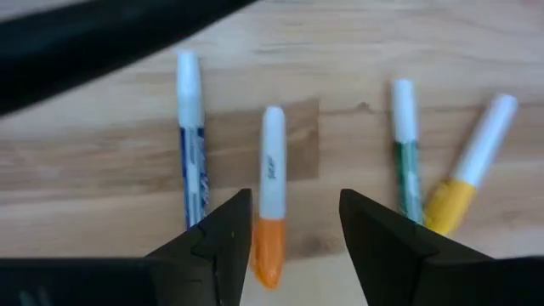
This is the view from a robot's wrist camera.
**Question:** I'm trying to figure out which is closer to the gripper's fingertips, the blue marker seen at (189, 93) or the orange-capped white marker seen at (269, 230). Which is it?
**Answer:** orange-capped white marker

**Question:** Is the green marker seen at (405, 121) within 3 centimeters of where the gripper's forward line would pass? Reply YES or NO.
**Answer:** NO

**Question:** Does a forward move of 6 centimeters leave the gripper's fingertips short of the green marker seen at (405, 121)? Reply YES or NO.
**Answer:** NO

